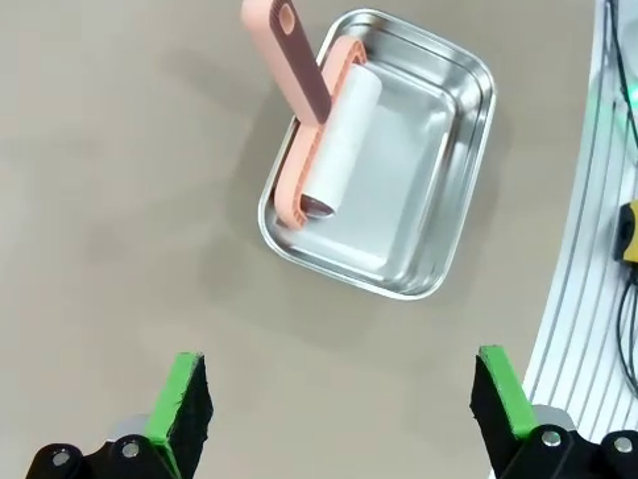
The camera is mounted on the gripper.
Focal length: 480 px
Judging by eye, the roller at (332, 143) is 30.1 cm from the camera.
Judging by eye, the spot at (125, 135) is 32.9 cm from the camera.
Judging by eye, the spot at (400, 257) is 34.8 cm from the camera.
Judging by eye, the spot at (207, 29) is 34.7 cm from the camera.
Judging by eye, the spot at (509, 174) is 37.3 cm from the camera.
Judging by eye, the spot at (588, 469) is 8.6 cm from the camera.
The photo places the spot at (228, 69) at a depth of 34.6 cm.
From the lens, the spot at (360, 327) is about 34.2 cm away.
